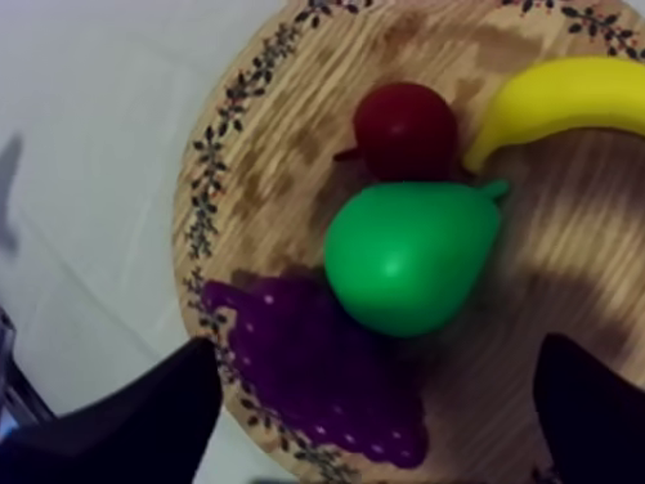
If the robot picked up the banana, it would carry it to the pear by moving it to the left in the frame.
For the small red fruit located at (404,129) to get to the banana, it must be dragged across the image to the right.
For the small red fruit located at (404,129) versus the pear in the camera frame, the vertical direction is up.
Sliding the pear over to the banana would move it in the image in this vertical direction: up.
